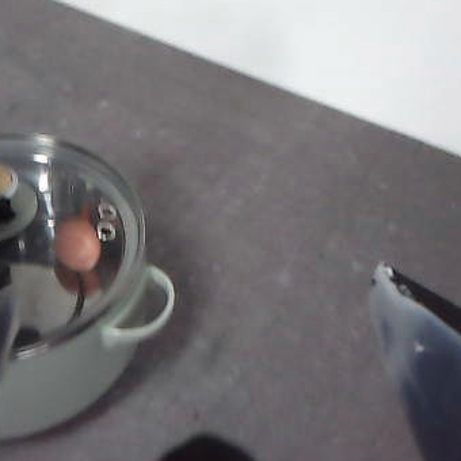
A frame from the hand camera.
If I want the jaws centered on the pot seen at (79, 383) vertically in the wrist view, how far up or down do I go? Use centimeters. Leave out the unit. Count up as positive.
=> -25.7
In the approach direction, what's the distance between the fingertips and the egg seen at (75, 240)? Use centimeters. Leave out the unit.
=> 37.9
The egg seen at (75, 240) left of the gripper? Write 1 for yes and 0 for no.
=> 1
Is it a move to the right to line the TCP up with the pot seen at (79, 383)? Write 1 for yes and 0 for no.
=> 0
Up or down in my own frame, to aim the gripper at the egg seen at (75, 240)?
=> down
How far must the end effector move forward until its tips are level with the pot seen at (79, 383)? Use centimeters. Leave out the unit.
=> 26.4
